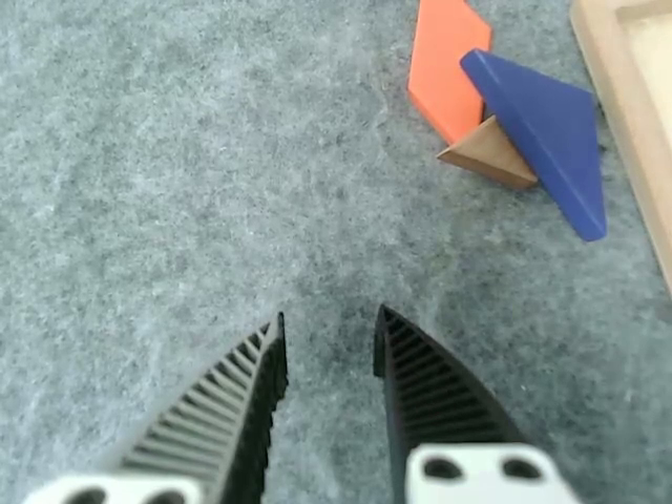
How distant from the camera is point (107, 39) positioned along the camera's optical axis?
0.17 metres

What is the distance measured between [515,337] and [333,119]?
3.48 inches

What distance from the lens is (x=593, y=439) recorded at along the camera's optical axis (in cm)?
13.6

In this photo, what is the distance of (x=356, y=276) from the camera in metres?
0.15

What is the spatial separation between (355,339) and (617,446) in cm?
7.9

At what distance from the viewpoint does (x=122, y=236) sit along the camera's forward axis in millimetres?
157

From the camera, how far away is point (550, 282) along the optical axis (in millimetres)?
144

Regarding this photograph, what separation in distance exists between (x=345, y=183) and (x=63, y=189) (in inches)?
3.73

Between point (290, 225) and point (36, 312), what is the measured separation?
0.09 m

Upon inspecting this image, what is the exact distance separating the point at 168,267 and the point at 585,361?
5.12 inches

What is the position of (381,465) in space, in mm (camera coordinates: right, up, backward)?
(17, -64, -140)

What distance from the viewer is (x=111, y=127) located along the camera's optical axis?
0.533ft

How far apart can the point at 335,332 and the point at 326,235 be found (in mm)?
30

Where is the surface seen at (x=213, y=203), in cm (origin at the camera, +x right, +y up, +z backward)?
(-3.7, 1.4, -15.6)

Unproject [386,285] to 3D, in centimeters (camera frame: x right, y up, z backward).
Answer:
(1.9, -1.2, -14.8)

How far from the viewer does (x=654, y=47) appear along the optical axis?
0.15 meters

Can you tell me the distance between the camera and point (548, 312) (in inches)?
5.62

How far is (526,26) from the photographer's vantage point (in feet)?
0.51
